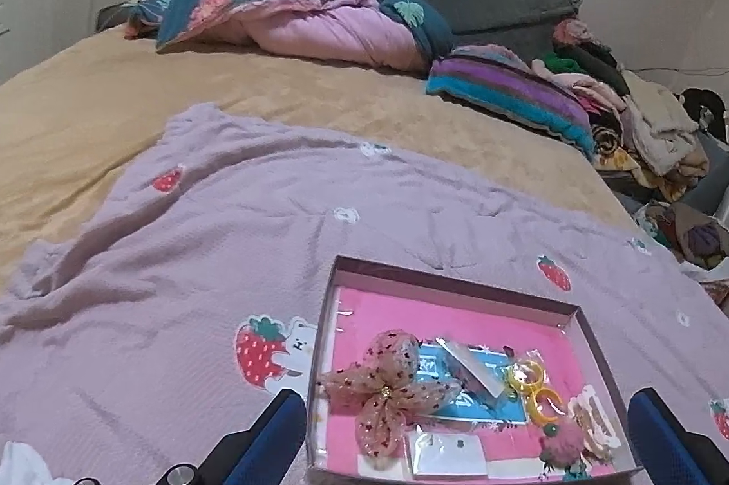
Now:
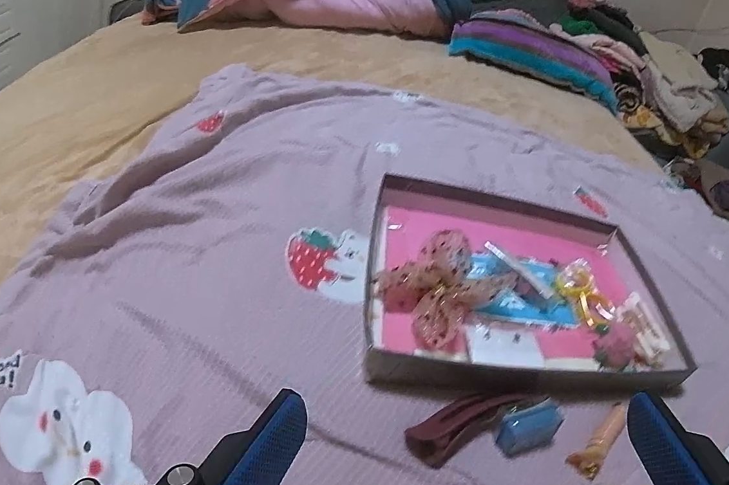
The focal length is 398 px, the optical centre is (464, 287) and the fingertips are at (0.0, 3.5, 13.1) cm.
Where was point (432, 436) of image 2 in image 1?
out of view
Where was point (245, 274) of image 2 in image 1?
[194, 367]
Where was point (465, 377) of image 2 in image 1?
out of view
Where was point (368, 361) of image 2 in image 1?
[310, 472]
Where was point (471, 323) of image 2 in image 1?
[414, 429]
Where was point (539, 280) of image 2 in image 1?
[490, 374]
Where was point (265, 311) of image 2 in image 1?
[213, 409]
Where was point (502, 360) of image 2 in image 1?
[443, 470]
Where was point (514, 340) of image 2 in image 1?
[458, 445]
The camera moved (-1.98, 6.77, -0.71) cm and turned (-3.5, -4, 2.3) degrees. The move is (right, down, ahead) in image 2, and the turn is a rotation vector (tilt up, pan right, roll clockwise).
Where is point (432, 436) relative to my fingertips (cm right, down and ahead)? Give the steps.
In image 1: out of view, so can't triangulate
Estimated depth: about 23.5 cm
Right of the camera: about -2.0 cm
Down from the camera: about 9.3 cm
From the fingertips = (right, down, depth) - fingertips = (-2.0, 9.3, 23.5) - (0.0, 3.5, 13.1) = (-2.0, 5.8, 10.4) cm
Between the fingers? no
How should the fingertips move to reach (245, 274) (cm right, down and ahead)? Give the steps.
In image 1: (194, 367)
Lens distortion: too large to triangulate
Estimated depth: about 29.3 cm
Right of the camera: about -18.1 cm
Down from the camera: about -1.0 cm
From the fingertips = (right, down, depth) - fingertips = (-18.1, -1.0, 29.3) - (0.0, 3.5, 13.1) = (-18.1, -4.5, 16.2) cm
Between the fingers? no
